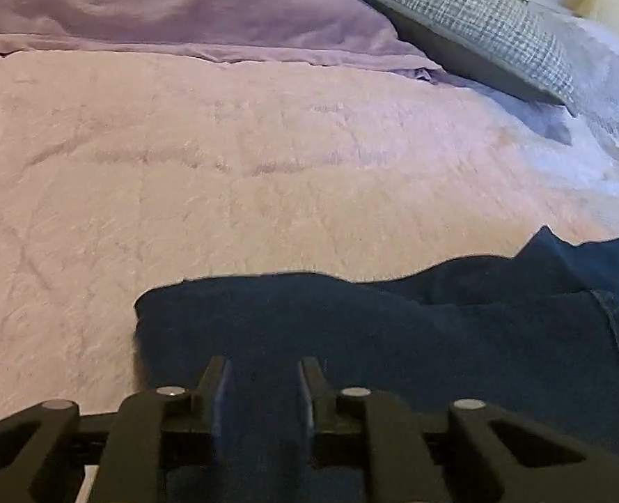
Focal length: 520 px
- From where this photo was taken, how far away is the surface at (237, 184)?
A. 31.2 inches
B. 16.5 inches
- B. 16.5 inches
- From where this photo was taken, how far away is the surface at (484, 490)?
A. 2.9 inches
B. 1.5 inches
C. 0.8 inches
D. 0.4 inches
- A. 2.9 inches
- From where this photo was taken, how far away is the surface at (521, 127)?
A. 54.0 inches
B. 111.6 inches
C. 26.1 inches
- C. 26.1 inches
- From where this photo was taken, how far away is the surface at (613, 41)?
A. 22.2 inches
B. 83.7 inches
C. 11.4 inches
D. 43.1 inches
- D. 43.1 inches
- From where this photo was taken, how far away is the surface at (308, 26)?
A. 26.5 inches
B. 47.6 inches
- A. 26.5 inches
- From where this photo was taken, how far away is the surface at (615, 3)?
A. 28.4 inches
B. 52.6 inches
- B. 52.6 inches
